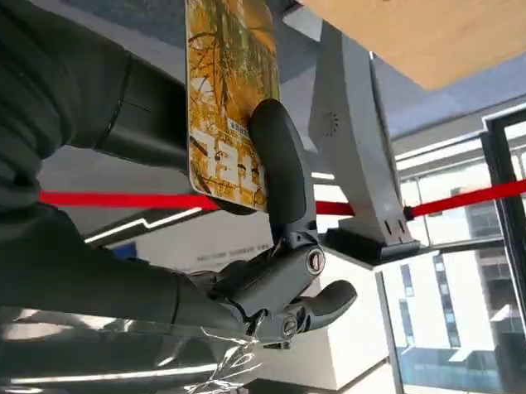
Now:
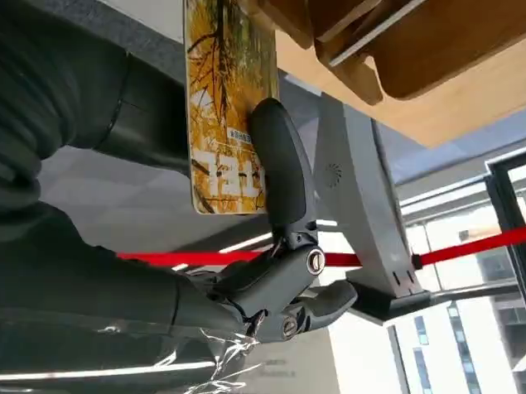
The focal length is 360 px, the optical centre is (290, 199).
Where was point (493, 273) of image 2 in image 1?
[481, 229]
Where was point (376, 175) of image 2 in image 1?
[373, 126]
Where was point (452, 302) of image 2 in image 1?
[439, 255]
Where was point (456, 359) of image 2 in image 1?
[439, 310]
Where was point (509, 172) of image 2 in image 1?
[506, 129]
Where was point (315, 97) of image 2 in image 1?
[314, 43]
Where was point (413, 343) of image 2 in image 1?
[399, 293]
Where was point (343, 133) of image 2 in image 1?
[341, 81]
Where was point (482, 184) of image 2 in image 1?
[478, 141]
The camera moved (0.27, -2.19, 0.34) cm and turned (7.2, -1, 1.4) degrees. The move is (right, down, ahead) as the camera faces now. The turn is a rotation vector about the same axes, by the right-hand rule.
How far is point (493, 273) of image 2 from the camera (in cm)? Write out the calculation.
Match in image 1: (481, 229)
Lens distortion: small
Without the rotation = (481, 229) rotated by (-7.2, 1, -1.4) degrees = (494, 271)
Parallax in y = 271 − 273 = -2 px, too small to triangulate
Estimated depth ≈ 328.8 cm
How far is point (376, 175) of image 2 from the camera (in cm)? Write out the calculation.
Match in image 1: (373, 126)
Lens distortion: small
Without the rotation = (373, 126) rotated by (-7.2, 1, -1.4) degrees = (377, 170)
Parallax in y = 170 − 175 = -5 px, too small to triangulate
Estimated depth ≈ 135.2 cm
